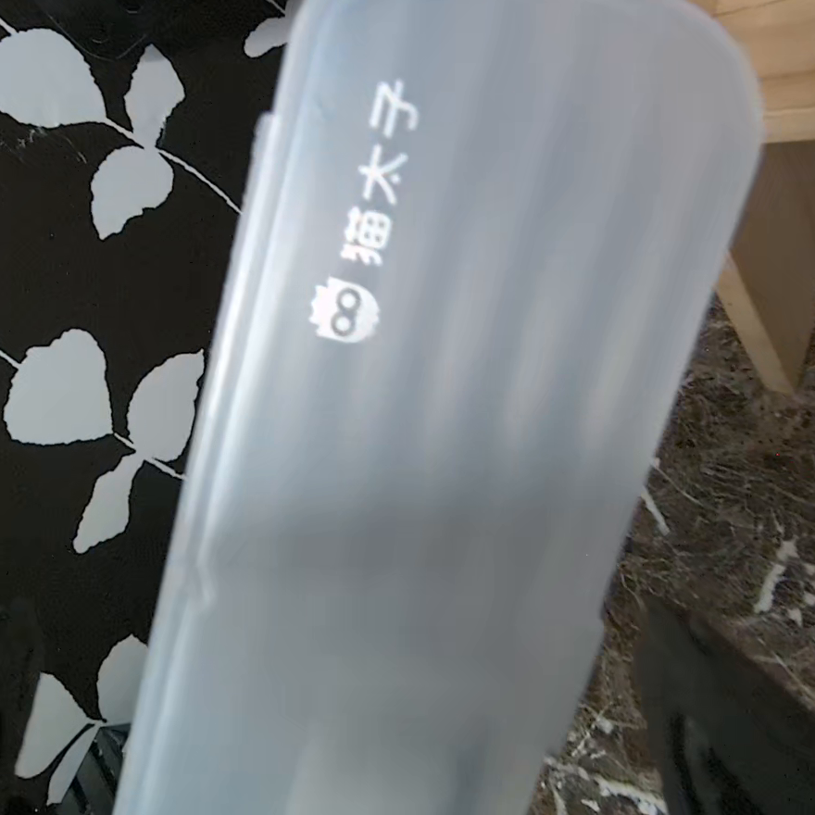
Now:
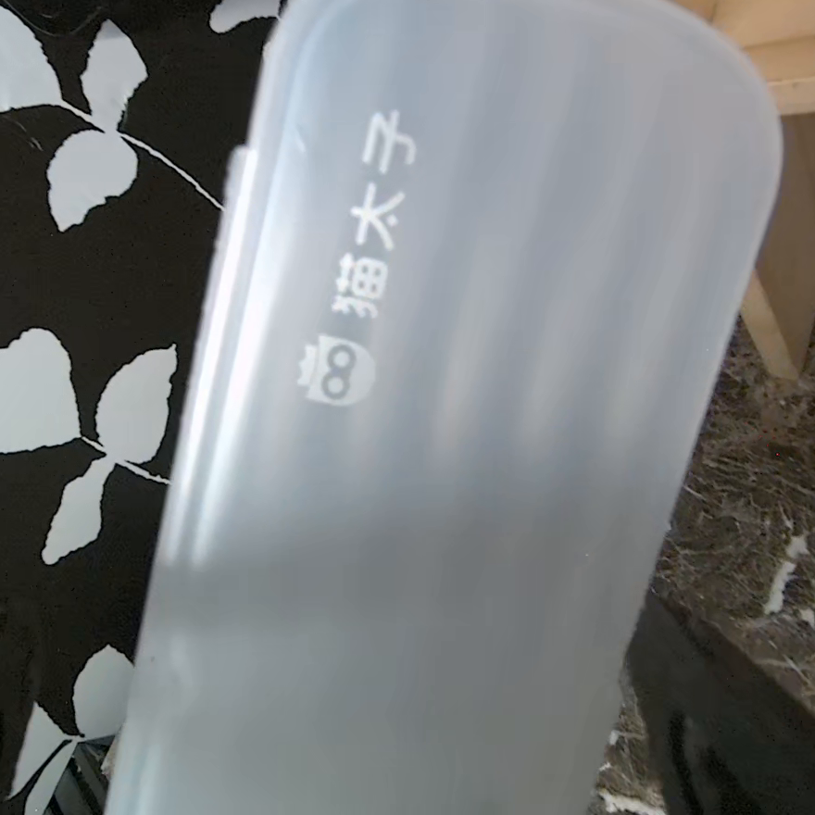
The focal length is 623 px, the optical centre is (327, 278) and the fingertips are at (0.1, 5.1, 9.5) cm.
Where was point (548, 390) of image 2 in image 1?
[542, 341]
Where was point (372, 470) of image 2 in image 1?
[376, 409]
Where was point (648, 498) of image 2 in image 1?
[627, 456]
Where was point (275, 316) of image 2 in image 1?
[291, 264]
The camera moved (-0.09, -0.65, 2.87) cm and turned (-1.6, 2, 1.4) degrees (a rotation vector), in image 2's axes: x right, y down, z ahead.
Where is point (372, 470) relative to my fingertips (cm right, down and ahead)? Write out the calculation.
Same point in image 1: (376, 409)
Lens distortion: small
With the camera's turn undone = (376, 409) rotated by (1.6, -2, -1.4) degrees = (357, 390)
Shift in y = 390 - 470 = -80 px
Pixels from centre = 390 - 278 = 112 px
Depth = (focal length · move down - pixels from centre · move ahead) / shift = (623 · (-0.65) - 112 · 2.87) / (-80) = (-404.95 - 321.44) / (-80) = -726.39 / (-80) = 9.1 cm
Right of the camera ≈ 0.7 cm
Down from the camera ≈ 2.6 cm
Offset = (right, down, depth) - fingertips = (0.7, 2.6, 9.1) - (0.1, 5.1, 9.5) = (0.6, -2.5, -0.4) cm
Would the fingertips close on that exact spot? no
